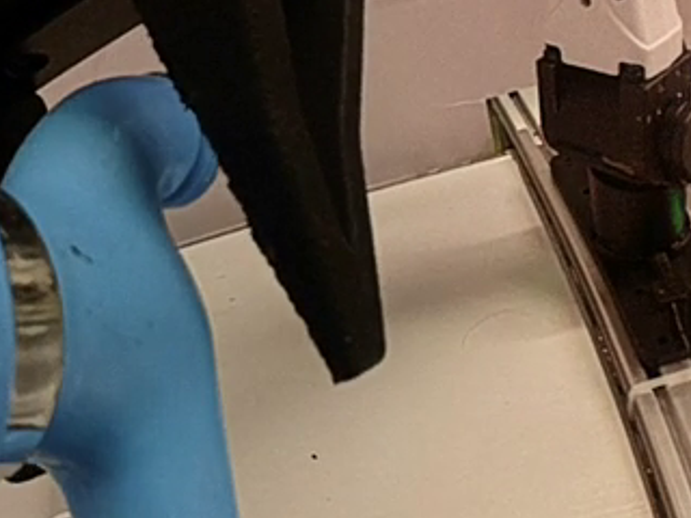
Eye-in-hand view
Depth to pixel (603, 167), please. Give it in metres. Maybe 0.394 metres.
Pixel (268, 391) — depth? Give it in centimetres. About 48.3 centimetres.
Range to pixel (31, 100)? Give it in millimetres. It's about 133 millimetres away.
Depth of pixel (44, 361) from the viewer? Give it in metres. About 0.057 metres from the camera.
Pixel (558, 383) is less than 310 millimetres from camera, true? Nope.
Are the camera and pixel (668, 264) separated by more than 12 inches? Yep.
